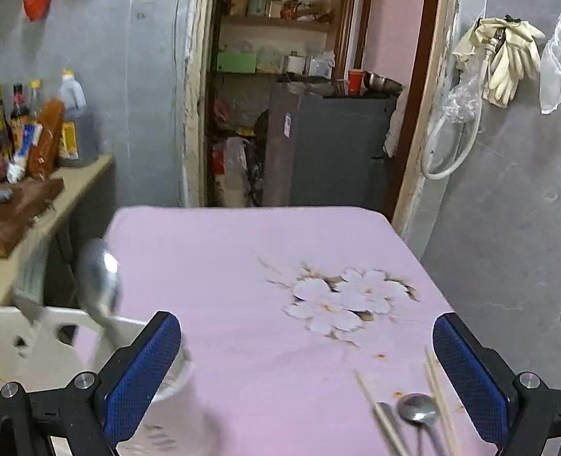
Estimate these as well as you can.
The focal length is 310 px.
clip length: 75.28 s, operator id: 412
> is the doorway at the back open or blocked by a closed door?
it's open
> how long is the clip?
the clip is 75.28 s long.
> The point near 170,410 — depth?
About 14.6cm from the camera.
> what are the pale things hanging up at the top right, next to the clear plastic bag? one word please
gloves
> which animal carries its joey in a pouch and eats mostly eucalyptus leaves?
the koala
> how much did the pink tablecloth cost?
can't tell from the photo
